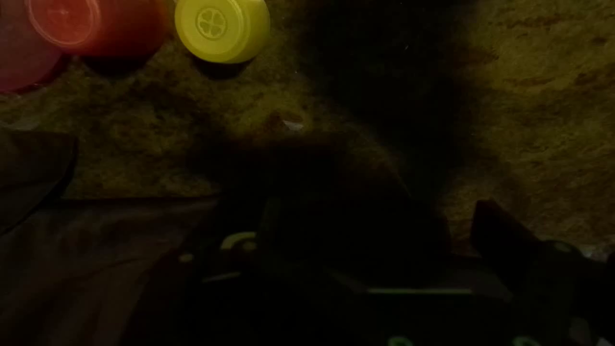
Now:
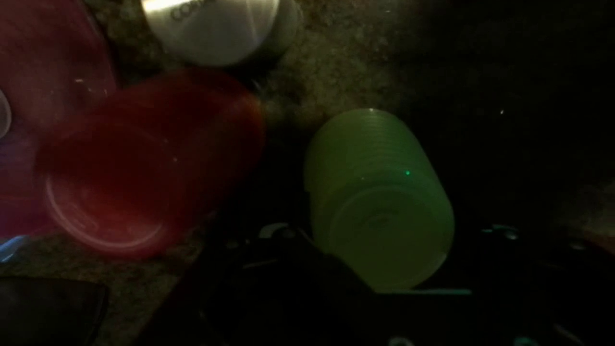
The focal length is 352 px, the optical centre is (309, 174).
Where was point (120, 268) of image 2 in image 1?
[83, 121]
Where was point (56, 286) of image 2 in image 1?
[41, 136]
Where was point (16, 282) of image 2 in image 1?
[12, 135]
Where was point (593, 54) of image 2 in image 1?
out of view
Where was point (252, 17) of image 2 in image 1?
out of view
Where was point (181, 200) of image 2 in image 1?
[99, 18]
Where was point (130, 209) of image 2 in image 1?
[73, 22]
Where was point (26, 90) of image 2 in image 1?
out of view
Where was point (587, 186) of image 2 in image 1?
[374, 43]
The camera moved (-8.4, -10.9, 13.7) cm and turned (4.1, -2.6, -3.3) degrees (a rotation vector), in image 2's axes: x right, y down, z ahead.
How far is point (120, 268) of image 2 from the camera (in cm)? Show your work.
In image 1: (83, 121)
Lens distortion: small
Without the rotation = (83, 121) rotated by (-4.1, 2.6, 3.3) degrees = (109, 136)
Parallax in y = 136 - 268 = -132 px
Pixels from centre = 136 - 174 = -38 px
Depth = (focal length · move down - pixels from centre · move ahead) / parallax = (352 · (-10.9) - (-38) · 13.7) / (-132) = (-3836.8 - (-520.6)) / (-132) = -3316.2 / (-132) = 25.1 cm
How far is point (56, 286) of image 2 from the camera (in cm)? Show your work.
In image 1: (41, 136)
Lens distortion: small
Without the rotation = (41, 136) rotated by (-4.1, 2.6, 3.3) degrees = (69, 148)
Parallax in y = 148 - 286 = -138 px
Pixels from centre = 148 - 174 = -26 px
Depth = (focal length · move down - pixels from centre · move ahead) / parallax = (352 · (-10.9) - (-26) · 13.7) / (-138) = (-3836.8 - (-356.2)) / (-138) = -3480.6 / (-138) = 25.2 cm
